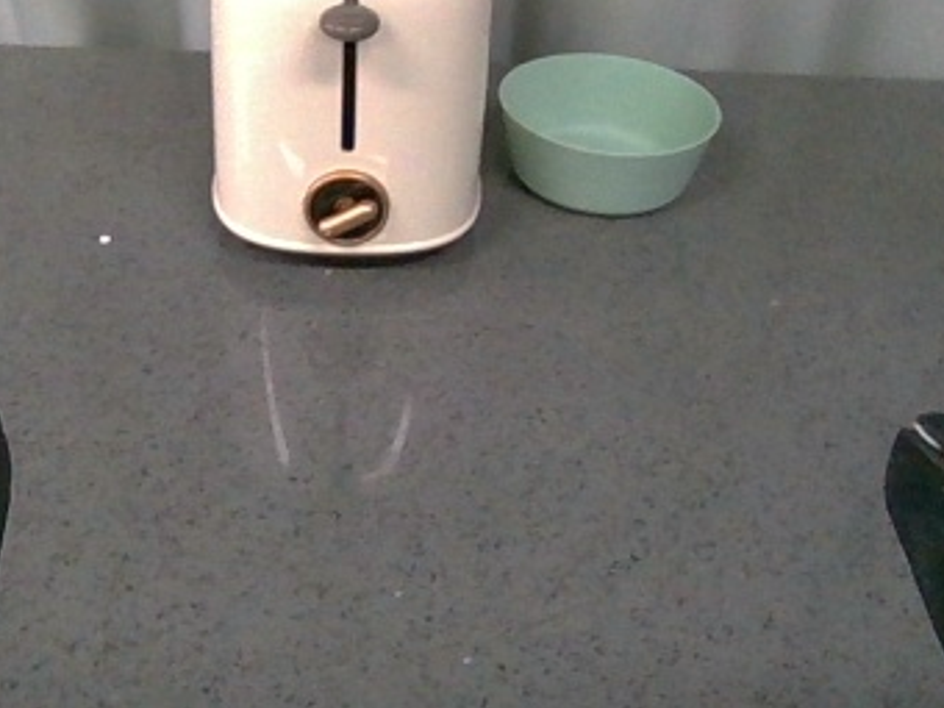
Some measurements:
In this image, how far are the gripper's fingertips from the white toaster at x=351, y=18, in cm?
36.0 cm
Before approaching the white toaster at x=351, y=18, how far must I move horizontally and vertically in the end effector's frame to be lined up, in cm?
left by 0.4 cm / down by 8.6 cm
